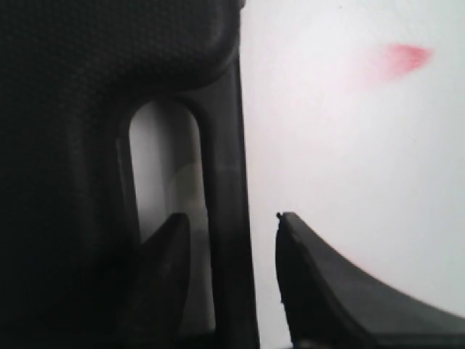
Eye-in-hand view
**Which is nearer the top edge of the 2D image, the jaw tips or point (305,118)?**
Point (305,118)

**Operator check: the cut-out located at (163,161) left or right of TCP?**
Left

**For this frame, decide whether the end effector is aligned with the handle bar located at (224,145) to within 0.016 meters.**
No

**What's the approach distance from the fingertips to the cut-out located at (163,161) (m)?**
0.034 meters

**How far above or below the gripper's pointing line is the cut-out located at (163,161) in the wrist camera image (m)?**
0.020 meters up

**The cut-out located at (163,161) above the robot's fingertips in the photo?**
Yes

